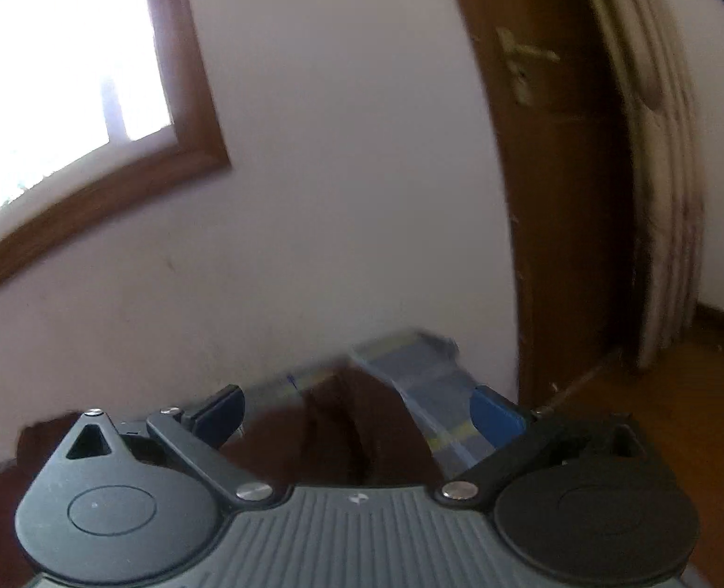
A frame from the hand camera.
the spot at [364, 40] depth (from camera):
0.446 m
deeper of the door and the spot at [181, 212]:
the door
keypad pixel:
not in view
